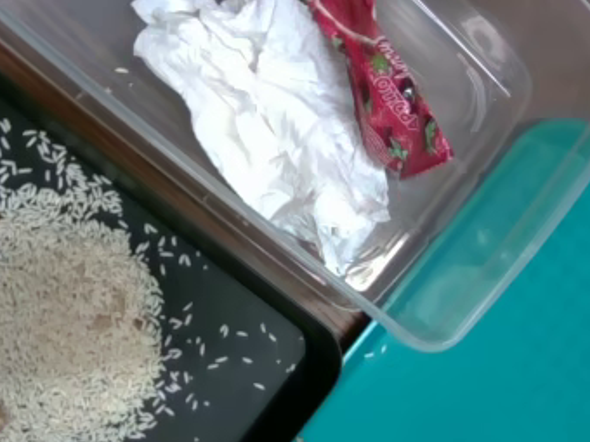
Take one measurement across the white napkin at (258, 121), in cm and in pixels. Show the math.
Real span ≈ 8.7 cm
Edges: (210, 156), (342, 63)
Span in the image = √((342 - 210)² + (156 - 63)²) = 161 px
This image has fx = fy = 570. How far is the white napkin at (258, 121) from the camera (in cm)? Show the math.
Depth = focal length · real span / span in the image = 570 · 8.7 / 161 = 30.8 cm
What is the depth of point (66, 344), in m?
0.31
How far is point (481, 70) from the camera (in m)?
0.34
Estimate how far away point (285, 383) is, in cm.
34.4
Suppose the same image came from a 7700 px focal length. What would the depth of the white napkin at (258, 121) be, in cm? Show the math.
Depth = focal length · real span / span in the image = 7700 · 8.7 / 161 = 416.1 cm
